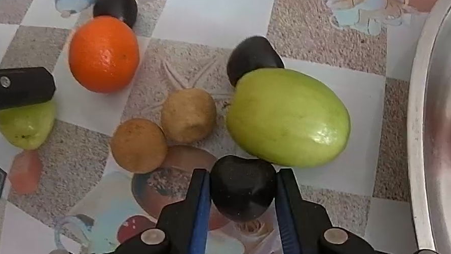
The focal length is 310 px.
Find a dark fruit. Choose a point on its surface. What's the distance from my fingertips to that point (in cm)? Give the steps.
Where the fingertips would meet: at (241, 184), depth ≈ 12.9 cm
Dark fruit: at (241, 185), depth ≈ 11.3 cm
Ahead = object depth − fingertip depth = 11.3 − 12.9 = -1.6 cm
Right of the fingertips ≈ 0.0 cm
Down from the fingertips ≈ -0.4 cm
Straight-line distance = √(ahead² + right² + down²) = √((-1.6)² + 0.0² + (-0.4)²) = 1.6 cm
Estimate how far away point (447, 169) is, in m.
0.12
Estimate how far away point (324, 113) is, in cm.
11.3
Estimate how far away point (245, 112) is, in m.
0.12
